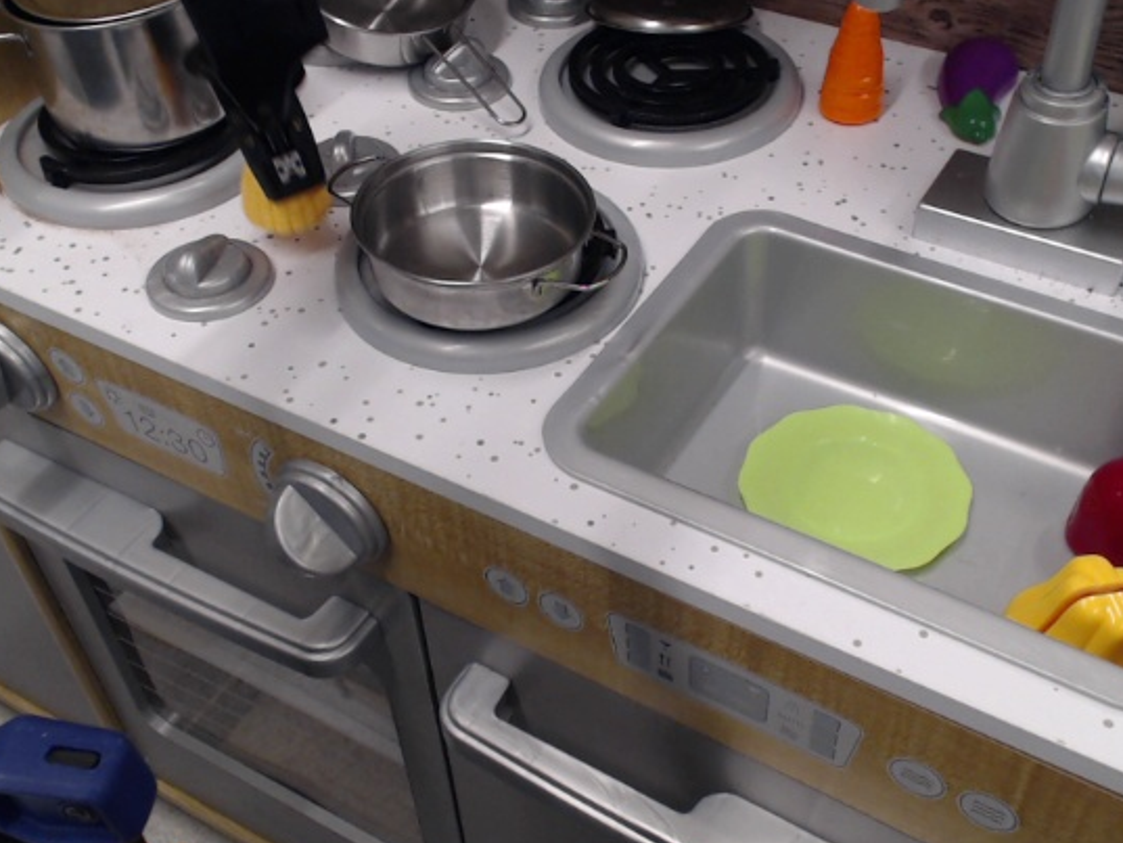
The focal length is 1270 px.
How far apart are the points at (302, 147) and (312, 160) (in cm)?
0.9
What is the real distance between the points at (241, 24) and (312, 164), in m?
0.063
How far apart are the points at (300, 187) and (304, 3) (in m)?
0.081
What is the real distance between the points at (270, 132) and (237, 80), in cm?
2.9
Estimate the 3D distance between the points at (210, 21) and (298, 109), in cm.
4.5
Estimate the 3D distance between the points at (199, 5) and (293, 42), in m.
0.039
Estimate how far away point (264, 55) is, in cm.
49.3
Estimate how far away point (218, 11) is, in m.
0.471
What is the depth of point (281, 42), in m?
0.492
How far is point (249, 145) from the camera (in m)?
0.499
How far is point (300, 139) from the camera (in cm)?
50.7
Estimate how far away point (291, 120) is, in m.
0.499
